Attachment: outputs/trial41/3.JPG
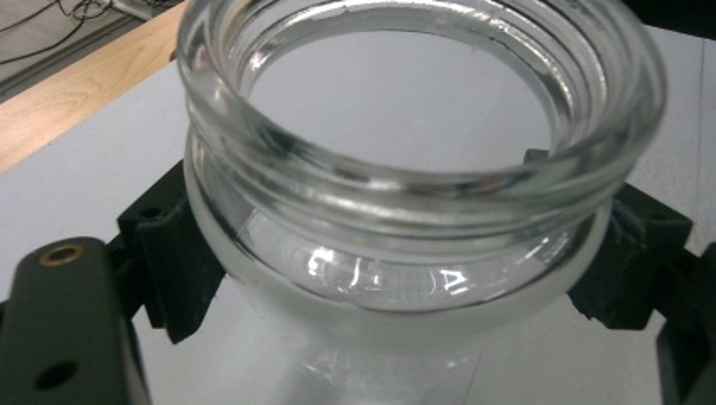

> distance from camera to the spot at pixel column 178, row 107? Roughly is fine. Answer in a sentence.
That's 271 millimetres.
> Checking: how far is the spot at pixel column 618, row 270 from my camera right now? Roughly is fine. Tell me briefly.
About 74 millimetres from the camera.
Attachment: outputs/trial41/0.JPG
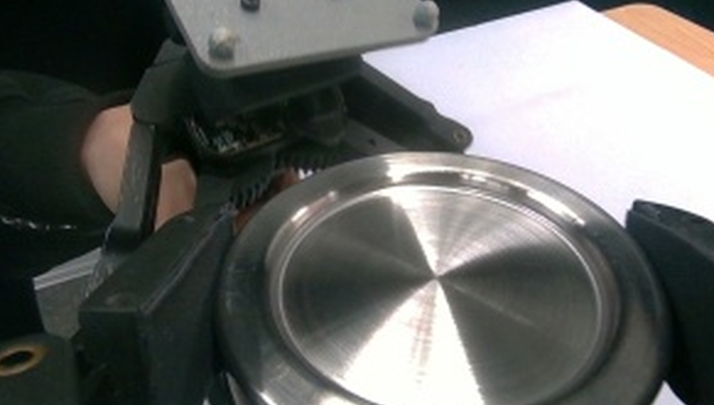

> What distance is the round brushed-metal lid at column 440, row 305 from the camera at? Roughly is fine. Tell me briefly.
Around 77 millimetres.
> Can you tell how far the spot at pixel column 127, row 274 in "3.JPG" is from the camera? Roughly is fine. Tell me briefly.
Close to 70 millimetres.
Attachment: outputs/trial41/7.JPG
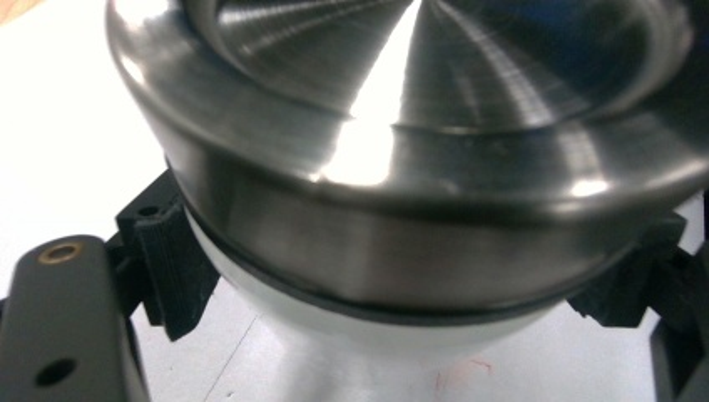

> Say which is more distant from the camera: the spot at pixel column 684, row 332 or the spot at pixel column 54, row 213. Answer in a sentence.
The spot at pixel column 54, row 213 is more distant.
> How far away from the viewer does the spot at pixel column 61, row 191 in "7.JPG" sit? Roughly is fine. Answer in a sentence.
That's 209 millimetres.
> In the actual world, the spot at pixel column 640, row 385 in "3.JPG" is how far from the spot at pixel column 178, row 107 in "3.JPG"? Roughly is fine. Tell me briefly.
Just about 325 millimetres.
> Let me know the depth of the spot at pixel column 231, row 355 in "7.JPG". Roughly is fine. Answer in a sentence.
I'd estimate 166 millimetres.
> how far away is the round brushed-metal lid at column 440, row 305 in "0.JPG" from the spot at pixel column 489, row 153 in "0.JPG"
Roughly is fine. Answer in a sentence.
The distance is about 336 millimetres.
